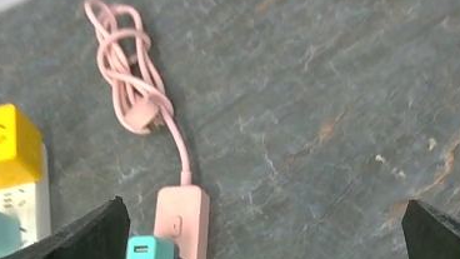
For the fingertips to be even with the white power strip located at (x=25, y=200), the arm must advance 193 mm.
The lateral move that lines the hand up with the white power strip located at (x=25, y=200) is 242 mm to the left.
